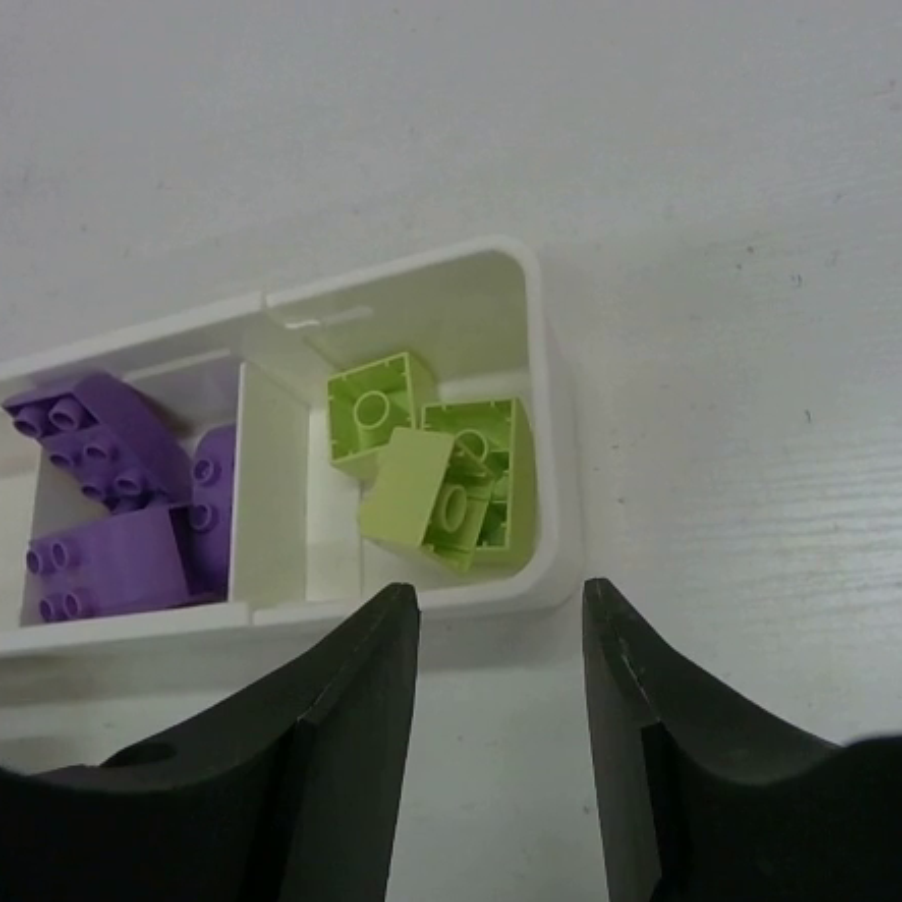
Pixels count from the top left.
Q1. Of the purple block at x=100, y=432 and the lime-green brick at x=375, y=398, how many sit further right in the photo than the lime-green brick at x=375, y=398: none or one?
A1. none

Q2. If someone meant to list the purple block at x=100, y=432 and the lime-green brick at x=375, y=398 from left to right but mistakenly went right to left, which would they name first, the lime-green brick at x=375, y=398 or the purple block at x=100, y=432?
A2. the lime-green brick

